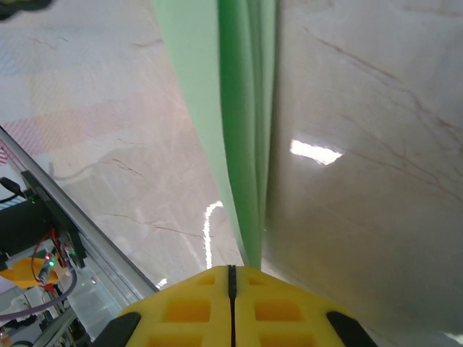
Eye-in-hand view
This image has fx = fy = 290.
Please estimate the fingertips' distance from the green paper at column 219, row 41. (in inches) 2.8 inches in a straight line.
